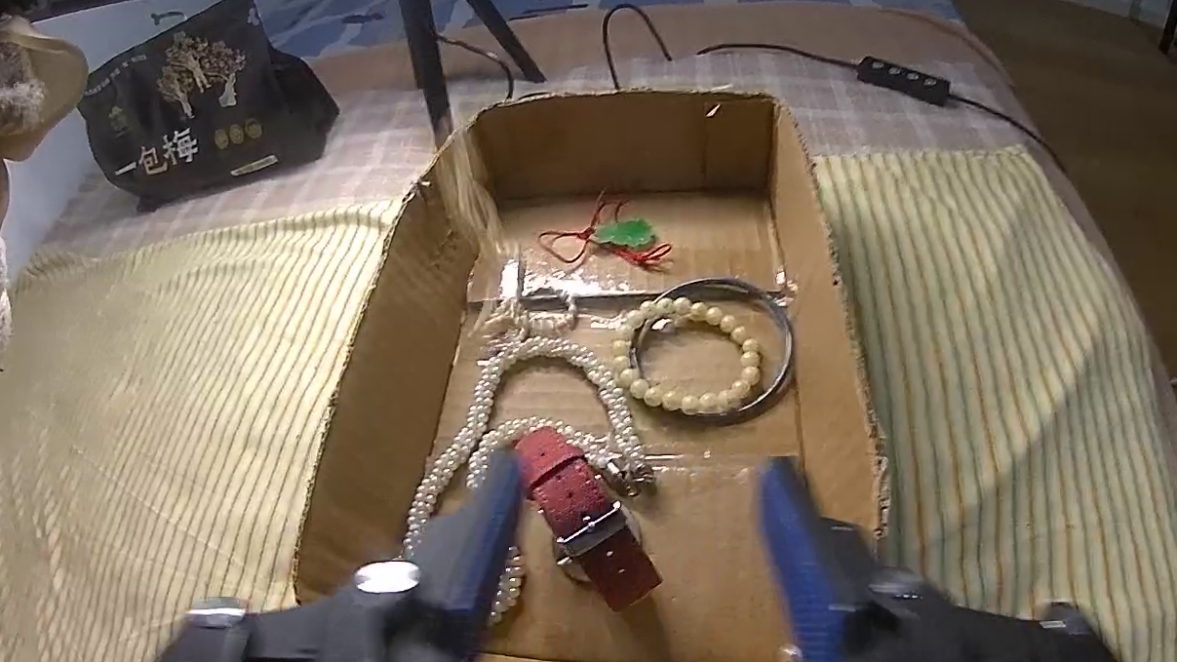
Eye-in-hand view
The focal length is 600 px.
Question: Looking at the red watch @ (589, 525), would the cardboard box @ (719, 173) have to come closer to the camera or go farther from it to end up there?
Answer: closer

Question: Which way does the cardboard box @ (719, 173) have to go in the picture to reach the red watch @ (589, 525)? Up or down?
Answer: down

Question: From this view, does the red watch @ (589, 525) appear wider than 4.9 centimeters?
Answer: nope

